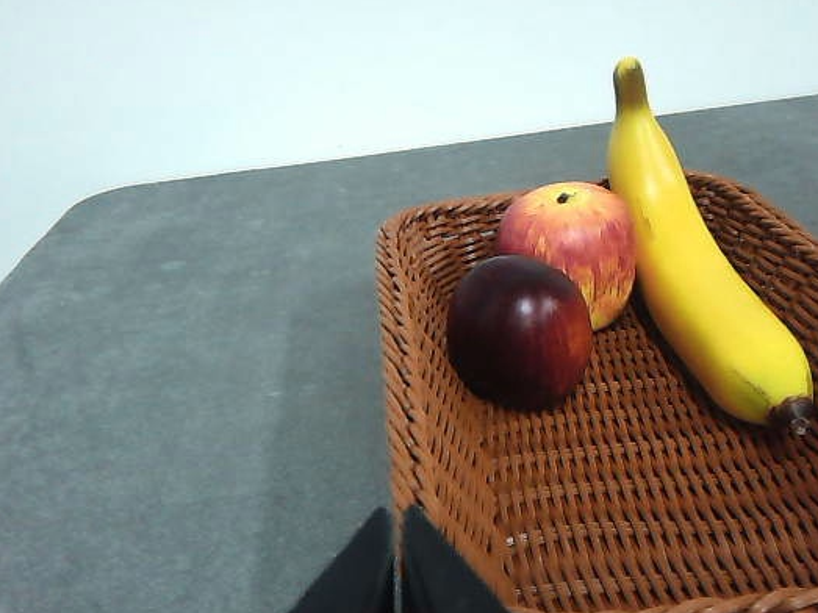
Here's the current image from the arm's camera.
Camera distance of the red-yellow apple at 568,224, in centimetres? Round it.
33 centimetres
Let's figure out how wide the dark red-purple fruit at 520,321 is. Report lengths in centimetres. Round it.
6 centimetres
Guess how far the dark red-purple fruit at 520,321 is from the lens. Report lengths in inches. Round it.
12 inches
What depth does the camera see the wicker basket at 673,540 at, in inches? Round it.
10 inches
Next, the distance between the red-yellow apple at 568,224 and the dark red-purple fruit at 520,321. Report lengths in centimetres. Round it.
7 centimetres
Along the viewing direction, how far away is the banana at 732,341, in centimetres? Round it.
29 centimetres
